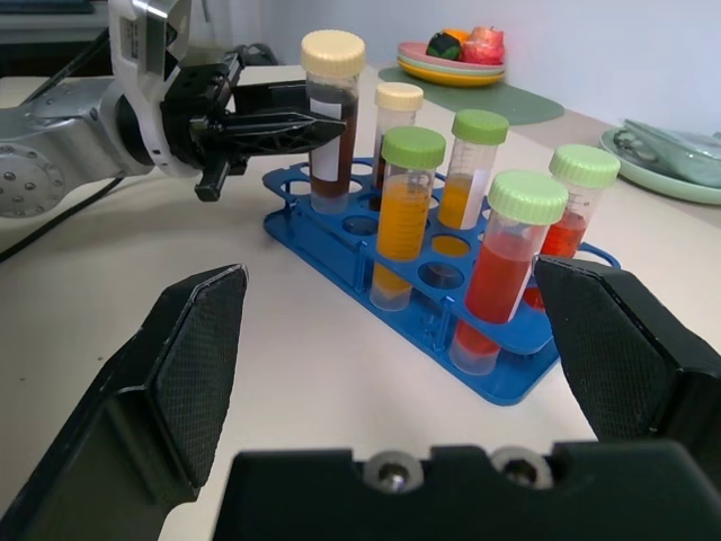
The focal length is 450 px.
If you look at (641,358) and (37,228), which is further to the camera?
(37,228)

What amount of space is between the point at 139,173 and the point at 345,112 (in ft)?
0.469

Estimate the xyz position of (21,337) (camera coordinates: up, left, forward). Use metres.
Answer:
(-0.040, 0.196, 0.258)

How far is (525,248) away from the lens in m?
0.204

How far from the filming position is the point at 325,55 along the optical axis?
240mm

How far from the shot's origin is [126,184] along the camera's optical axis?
0.410 metres

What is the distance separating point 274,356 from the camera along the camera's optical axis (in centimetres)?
26.3

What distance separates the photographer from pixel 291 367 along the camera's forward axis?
257mm

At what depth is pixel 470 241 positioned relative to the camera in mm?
295

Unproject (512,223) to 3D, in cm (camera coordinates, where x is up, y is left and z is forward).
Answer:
(2.1, -7.0, 20.0)

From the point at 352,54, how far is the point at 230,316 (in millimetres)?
200

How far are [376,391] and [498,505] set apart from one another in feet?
0.695

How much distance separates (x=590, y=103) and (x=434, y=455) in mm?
800

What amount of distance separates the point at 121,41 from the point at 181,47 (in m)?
0.051

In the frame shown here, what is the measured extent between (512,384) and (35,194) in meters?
0.310

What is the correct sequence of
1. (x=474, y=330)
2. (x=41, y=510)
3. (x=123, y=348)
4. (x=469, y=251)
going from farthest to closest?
(x=469, y=251) > (x=474, y=330) > (x=123, y=348) > (x=41, y=510)

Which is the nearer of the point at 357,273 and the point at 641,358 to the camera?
the point at 641,358

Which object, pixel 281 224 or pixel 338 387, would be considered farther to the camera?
pixel 281 224

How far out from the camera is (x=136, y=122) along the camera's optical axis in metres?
0.264

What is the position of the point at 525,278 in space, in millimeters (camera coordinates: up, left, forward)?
(-4, -82, 216)

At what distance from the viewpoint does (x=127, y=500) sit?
6.1 cm

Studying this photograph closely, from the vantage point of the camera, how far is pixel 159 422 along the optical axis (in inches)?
2.45

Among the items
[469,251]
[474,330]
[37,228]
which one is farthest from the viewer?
[37,228]
